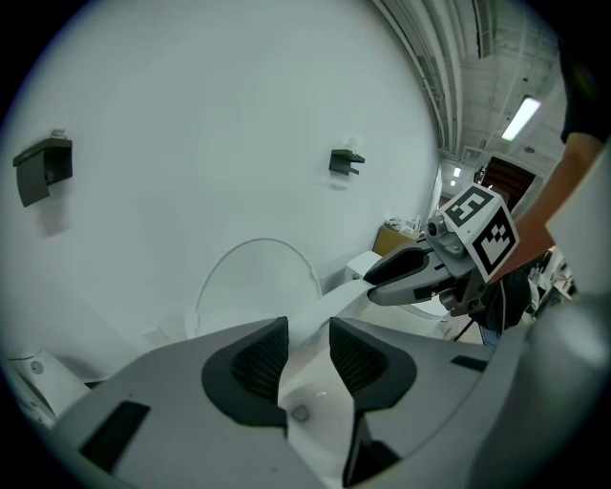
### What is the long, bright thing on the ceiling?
It is a ceiling light.

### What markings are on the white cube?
Black-and-white square patterns

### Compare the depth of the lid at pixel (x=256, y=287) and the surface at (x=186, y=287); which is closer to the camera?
The lid at pixel (x=256, y=287), by the look of it.

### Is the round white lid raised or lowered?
Raised

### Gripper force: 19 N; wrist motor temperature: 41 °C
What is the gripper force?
The gripper force is 19 N.

